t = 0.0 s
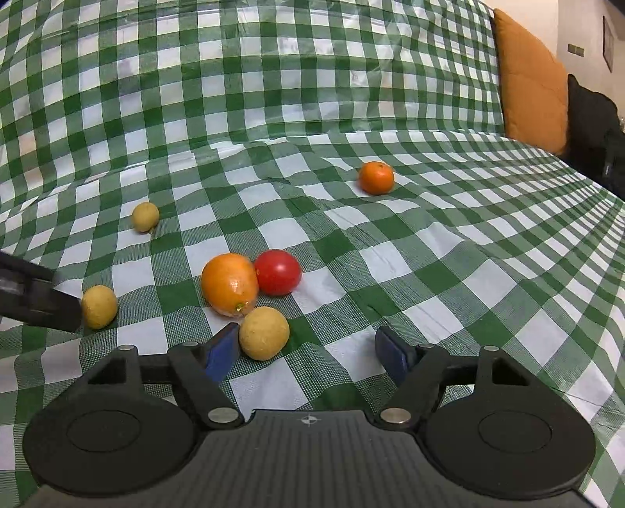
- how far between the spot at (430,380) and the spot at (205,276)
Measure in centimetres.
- Straight line: 13.8 centimetres.
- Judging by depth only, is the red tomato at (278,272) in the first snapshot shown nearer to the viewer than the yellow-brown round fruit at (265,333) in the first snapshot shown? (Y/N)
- N
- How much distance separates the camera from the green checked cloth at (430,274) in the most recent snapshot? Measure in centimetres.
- Looks like 19.6 centimetres.
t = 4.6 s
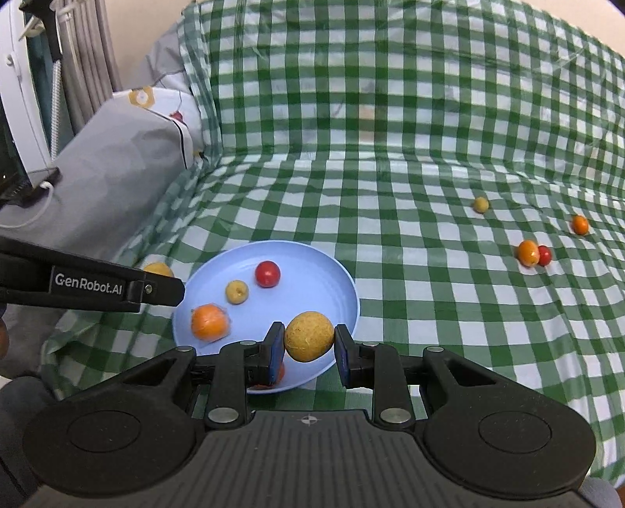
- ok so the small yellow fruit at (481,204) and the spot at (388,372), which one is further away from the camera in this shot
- The small yellow fruit at (481,204), I'd say.
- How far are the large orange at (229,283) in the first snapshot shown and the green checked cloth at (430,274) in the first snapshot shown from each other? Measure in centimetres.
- It comes to 13.6 centimetres.
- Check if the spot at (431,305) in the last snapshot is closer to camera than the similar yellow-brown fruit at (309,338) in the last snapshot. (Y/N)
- N
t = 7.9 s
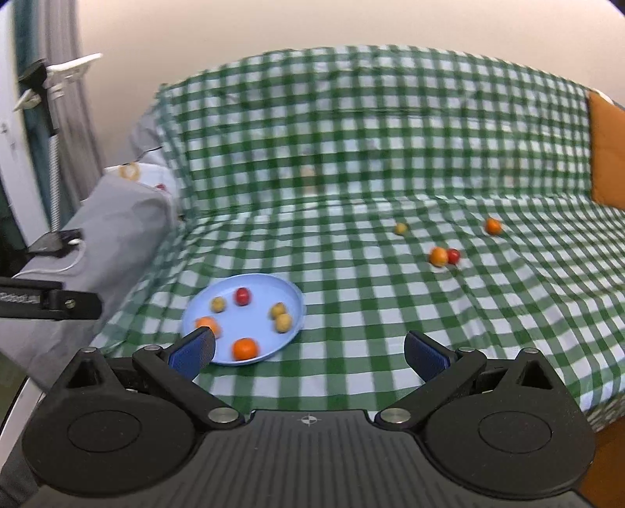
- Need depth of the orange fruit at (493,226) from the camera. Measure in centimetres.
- Looks like 56.9 centimetres.
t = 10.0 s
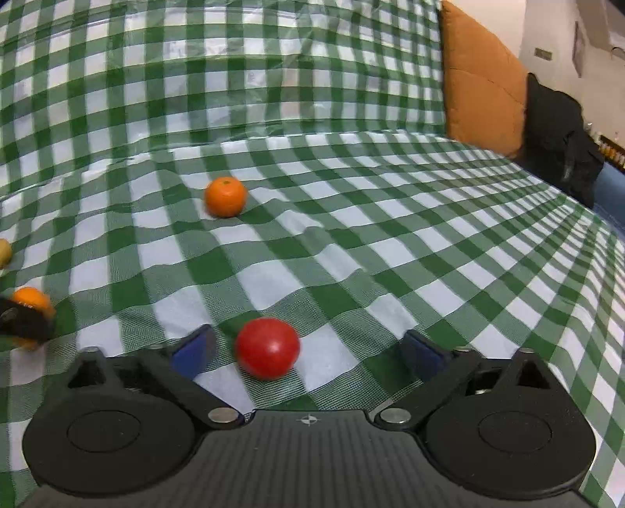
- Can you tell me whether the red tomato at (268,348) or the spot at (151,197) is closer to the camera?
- Should be the red tomato at (268,348).
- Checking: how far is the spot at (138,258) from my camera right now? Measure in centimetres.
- 18.2 centimetres or so.
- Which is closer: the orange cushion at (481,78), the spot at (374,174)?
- The spot at (374,174) is closer.
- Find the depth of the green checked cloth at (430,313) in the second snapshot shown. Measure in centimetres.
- Its depth is about 30.2 centimetres.
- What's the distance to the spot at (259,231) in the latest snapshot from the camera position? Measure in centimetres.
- The depth is 22.3 centimetres.
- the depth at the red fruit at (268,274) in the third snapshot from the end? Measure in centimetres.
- Close to 32.8 centimetres.
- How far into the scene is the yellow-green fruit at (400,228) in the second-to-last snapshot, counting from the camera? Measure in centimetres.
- 61.0 centimetres from the camera.
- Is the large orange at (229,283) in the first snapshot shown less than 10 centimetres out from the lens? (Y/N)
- N
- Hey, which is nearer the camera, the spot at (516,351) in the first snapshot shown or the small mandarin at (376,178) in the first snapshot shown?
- Pretty sure it's the spot at (516,351) in the first snapshot shown.
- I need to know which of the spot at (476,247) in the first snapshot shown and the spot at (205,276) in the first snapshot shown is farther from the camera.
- Looks like the spot at (476,247) in the first snapshot shown.
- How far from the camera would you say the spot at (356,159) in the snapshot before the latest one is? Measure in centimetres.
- Looks like 73.4 centimetres.
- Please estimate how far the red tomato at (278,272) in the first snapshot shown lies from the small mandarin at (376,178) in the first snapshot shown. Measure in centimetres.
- That's roughly 16.4 centimetres.
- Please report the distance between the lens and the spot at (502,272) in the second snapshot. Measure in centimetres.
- Roughly 33.3 centimetres.
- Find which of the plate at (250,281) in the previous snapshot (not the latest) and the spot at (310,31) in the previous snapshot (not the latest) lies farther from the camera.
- The spot at (310,31) in the previous snapshot (not the latest) is farther.
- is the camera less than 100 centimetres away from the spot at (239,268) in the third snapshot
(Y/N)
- Y
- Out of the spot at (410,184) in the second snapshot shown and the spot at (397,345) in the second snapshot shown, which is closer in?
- The spot at (397,345) in the second snapshot shown, by the look of it.
